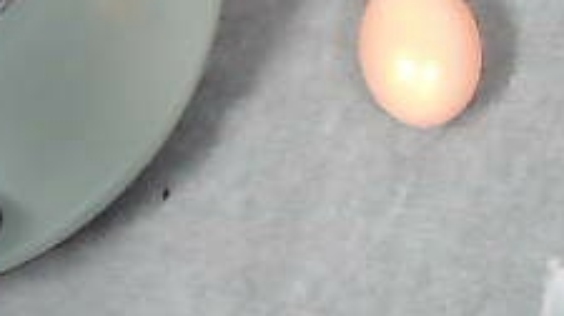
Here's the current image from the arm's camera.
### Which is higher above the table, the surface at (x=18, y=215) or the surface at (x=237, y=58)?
The surface at (x=18, y=215).

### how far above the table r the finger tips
258 mm.

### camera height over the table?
379 mm.

